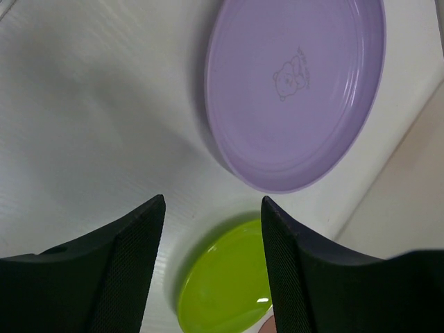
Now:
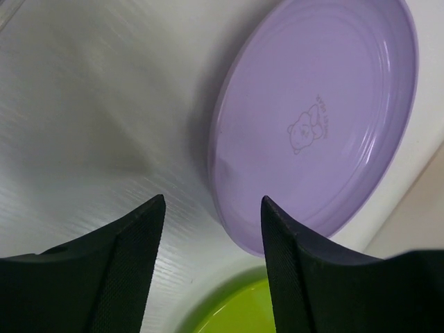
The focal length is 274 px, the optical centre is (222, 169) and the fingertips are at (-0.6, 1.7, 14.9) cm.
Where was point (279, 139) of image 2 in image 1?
[266, 86]
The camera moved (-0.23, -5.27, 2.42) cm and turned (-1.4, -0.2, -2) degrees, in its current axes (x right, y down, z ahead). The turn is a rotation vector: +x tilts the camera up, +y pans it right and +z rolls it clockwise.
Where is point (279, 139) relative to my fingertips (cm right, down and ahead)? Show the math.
In image 1: (266, 86)
Lens distortion: small
Without the rotation = (266, 86) rotated by (1.4, 0.2, 2) degrees = (270, 80)
Parallax in y = 80 - 139 = -59 px
Pixels from centre = 80 - 169 = -89 px
Depth = (focal length * move down - pixels from centre * move ahead) / parallax = (274 * (-5.27) - (-89) * 2.42) / (-59) = (-1443.98 - (-215.38)) / (-59) = -1228.6 / (-59) = 20.8 cm
Right of the camera = (x - centre x) * depth / focal length = (279 - 222) * 20.8 / 274 = 4.3 cm
Down from the camera = (y - centre y) * depth / focal length = (139 - 169) * 20.8 / 274 = -2.3 cm
From the fingertips = (right, down, depth) - fingertips = (4.3, -2.3, 20.8) - (-0.6, 1.7, 14.9) = (4.9, -4.0, 5.9) cm
Between the fingers? no
